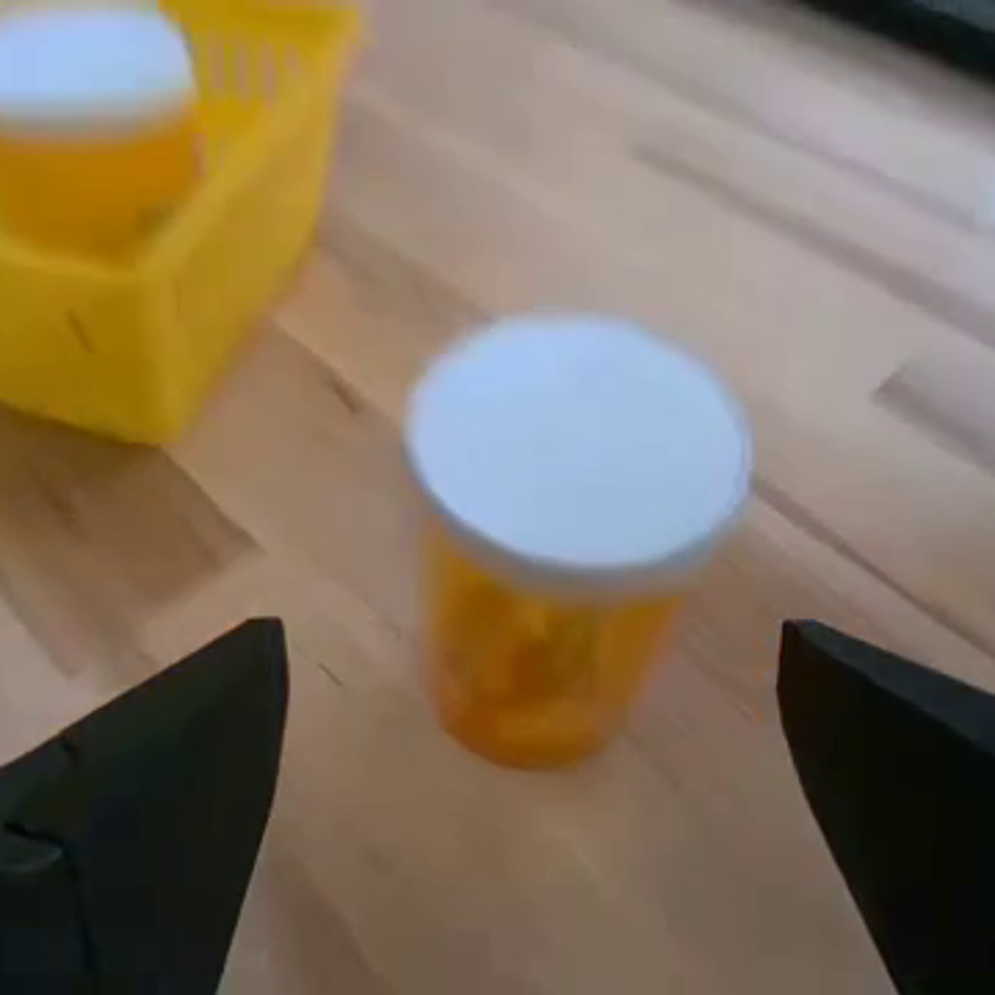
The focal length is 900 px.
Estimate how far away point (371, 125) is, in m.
0.29
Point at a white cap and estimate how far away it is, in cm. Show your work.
Location: (576, 427)
Opposite edges: (410, 453), (750, 453)
Apparent size = 750 − 410 = 340 px
Real size ≈ 4.4 cm
Distance from the camera = focal length × real size / apparent size = 900 × 4.4 / 340 = 11.6 cm
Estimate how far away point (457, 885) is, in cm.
14.5
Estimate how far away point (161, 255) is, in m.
0.15
